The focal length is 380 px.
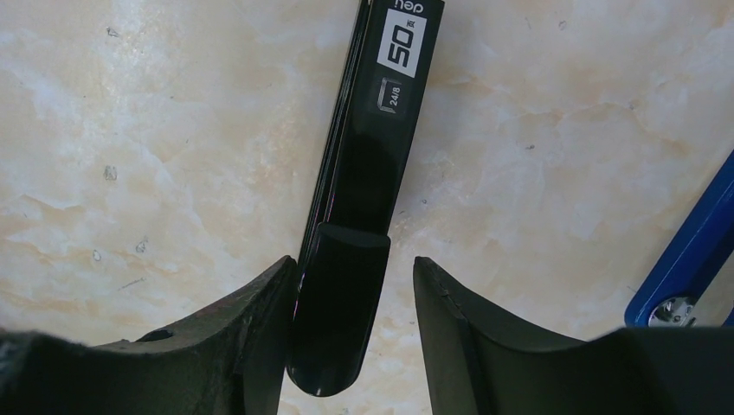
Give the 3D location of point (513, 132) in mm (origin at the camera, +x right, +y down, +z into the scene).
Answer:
(66, -35, 169)

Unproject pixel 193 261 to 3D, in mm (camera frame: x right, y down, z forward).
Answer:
(-90, 27, 192)

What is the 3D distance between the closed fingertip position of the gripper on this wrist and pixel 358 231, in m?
0.031

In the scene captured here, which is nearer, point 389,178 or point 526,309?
point 389,178

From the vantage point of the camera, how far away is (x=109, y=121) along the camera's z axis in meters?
0.166

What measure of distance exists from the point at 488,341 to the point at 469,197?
122mm

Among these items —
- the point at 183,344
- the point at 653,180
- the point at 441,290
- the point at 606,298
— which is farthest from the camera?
the point at 606,298

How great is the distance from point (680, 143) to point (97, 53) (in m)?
0.262

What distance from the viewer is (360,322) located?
119mm

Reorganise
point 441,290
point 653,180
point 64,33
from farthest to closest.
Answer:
point 653,180
point 64,33
point 441,290

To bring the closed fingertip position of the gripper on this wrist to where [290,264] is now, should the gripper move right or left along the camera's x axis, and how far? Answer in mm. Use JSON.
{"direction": "left", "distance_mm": 23}

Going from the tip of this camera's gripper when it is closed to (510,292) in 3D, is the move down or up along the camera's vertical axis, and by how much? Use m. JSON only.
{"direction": "down", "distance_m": 0.024}

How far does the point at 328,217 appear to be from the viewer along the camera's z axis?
0.122 metres

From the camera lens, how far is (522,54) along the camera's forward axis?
0.517ft

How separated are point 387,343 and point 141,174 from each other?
0.154m

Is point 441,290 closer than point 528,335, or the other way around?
point 528,335

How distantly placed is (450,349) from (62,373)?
7.4cm

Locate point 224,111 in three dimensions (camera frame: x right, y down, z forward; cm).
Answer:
(-6.3, -4.3, 16.5)

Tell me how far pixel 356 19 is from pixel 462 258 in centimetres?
12.2

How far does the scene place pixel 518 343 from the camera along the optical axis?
0.203ft

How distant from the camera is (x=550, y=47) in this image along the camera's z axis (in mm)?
156

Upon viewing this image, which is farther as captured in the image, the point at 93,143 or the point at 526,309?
the point at 526,309

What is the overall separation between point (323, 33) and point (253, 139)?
0.055 metres

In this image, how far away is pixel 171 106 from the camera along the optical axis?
0.164 m

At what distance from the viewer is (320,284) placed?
117 millimetres

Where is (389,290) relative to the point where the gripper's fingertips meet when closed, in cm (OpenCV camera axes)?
(1.6, 2.2, 5.0)

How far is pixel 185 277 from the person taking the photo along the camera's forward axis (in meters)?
0.195
